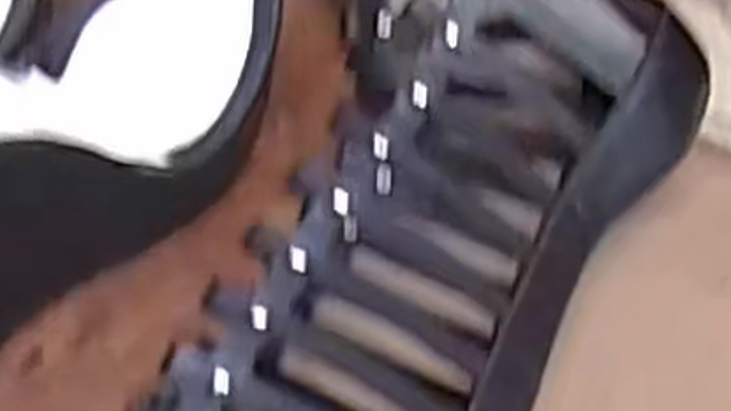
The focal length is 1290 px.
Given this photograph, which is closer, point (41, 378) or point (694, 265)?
point (41, 378)

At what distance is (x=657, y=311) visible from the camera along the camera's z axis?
51.8 cm

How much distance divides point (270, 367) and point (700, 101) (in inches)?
8.26

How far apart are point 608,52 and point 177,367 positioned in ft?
0.69

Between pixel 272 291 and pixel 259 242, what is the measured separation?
0.02m

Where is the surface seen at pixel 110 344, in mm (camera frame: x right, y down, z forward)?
(-93, 51, 467)

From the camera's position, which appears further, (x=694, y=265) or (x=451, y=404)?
(x=694, y=265)

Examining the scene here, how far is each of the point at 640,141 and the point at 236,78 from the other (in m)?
0.16

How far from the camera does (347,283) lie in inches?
19.37

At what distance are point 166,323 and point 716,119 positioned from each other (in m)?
0.26

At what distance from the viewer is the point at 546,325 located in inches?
18.36

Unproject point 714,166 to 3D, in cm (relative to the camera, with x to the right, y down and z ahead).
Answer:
(15.1, -1.7, 56.7)

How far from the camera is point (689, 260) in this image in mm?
537

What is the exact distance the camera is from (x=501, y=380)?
0.44 meters

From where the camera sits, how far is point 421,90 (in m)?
0.47

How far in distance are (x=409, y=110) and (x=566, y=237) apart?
0.07m

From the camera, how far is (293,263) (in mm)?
444

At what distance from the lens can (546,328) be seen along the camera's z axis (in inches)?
18.30

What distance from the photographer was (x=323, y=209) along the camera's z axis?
0.45 meters

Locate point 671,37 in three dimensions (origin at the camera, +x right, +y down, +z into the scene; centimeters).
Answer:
(12.2, -6.6, 52.1)

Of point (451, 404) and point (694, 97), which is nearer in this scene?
point (451, 404)
